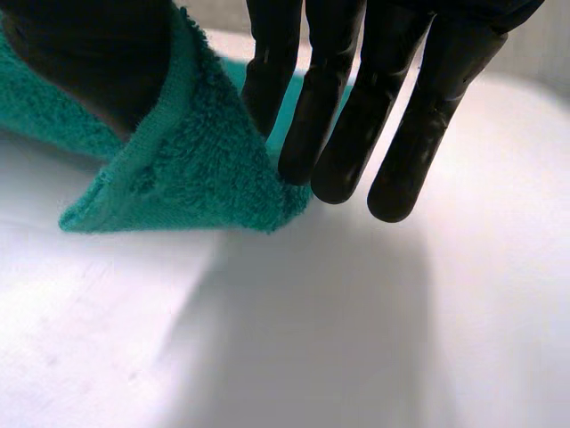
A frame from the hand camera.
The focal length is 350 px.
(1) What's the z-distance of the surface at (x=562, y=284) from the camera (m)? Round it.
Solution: About 0.26 metres
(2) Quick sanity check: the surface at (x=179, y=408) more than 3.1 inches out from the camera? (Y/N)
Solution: Y
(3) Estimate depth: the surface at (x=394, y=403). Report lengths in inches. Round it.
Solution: About 8 inches
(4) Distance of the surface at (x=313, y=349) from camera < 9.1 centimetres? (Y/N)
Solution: N
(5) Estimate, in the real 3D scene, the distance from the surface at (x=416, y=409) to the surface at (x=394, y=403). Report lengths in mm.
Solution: About 12 millimetres
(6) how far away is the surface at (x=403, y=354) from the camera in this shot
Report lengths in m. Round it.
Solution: About 0.22 metres
